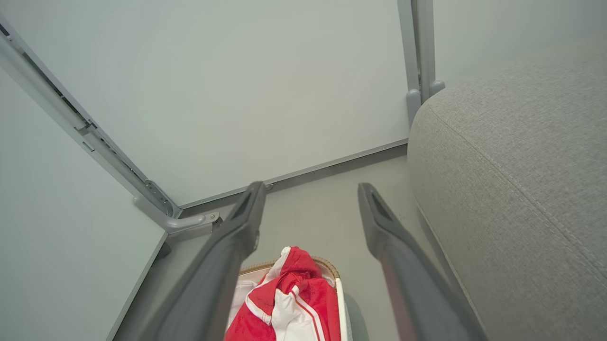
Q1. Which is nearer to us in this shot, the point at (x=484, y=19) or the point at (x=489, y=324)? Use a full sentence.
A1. Between the point at (x=484, y=19) and the point at (x=489, y=324), the one more in the foreground is the point at (x=489, y=324).

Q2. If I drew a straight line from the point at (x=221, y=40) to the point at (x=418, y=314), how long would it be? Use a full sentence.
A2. The distance separating the point at (x=221, y=40) and the point at (x=418, y=314) is roughly 747 millimetres.

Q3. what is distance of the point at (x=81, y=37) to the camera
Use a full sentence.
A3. The camera sees the point at (x=81, y=37) at a depth of 593 millimetres.

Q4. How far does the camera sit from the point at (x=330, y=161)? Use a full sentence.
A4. In this image, the depth of the point at (x=330, y=161) is roughly 849 millimetres.

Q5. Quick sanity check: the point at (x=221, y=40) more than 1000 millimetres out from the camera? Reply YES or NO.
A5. NO.

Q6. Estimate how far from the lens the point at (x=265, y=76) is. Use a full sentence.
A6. Along the camera's viewing axis, the point at (x=265, y=76) is 670 millimetres out.

